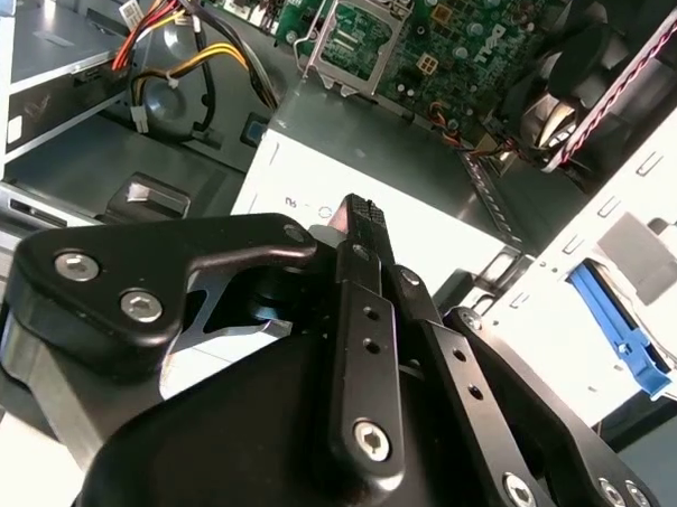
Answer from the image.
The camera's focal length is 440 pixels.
> Length of the straight line joining the surface at (638, 387) and the blue plastic strip at (614, 318) (meters)?
0.259
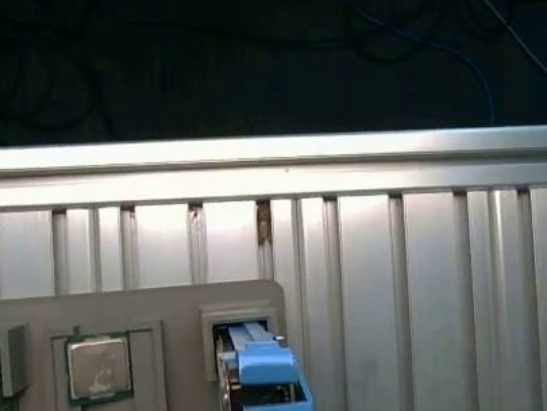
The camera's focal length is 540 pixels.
> Length of the straight line joining the bench at (462, 323) and the surface at (104, 204) (meters)?
0.226
